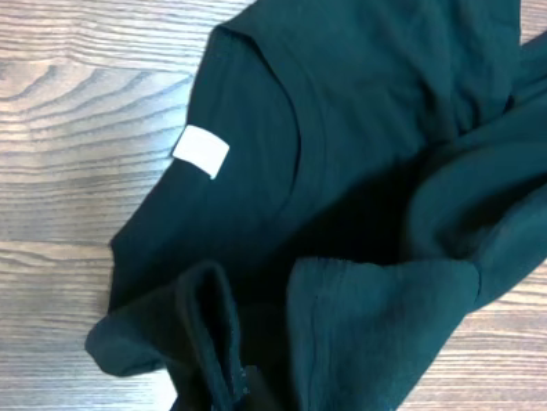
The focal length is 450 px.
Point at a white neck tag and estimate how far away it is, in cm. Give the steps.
Location: (199, 148)
Opposite edges: (179, 138), (223, 161)
Span in pixels = √((223 - 179)² + (161 - 138)²) = 50 px
Physical span ≈ 3.5 cm
Distance = focal length × physical span / span in pixels = 450 × 3.5 / 50 = 31.5 cm
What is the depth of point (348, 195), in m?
0.334
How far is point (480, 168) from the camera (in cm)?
31.9
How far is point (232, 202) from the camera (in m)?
0.323
